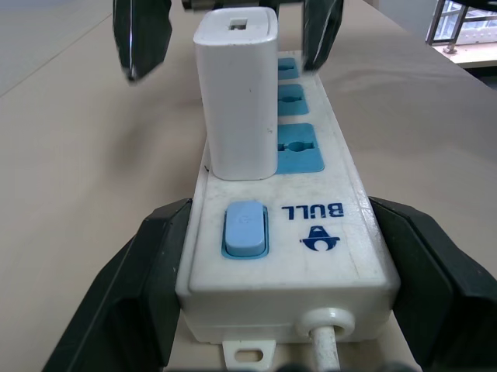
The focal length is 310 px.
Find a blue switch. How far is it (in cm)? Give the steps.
Position in the image: (244, 229)
Edges: (224, 229), (266, 229)
Apparent size = 266 − 224 = 42 px
Real size ≈ 1.2 cm
Depth = focal length × real size / apparent size = 310 × 1.2 / 42 = 8.9 cm
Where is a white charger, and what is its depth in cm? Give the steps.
Position in the image: (235, 93)
Edges: (201, 93), (277, 93)
Apparent size = 277 − 201 = 76 px
Real size ≈ 2.2 cm
Depth = focal length × real size / apparent size = 310 × 2.2 / 76 = 9.0 cm
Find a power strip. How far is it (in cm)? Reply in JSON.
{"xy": [330, 225], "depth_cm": 8.8}
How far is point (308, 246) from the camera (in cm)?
8.3
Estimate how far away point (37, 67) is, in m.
0.286
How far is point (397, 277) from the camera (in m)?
0.074
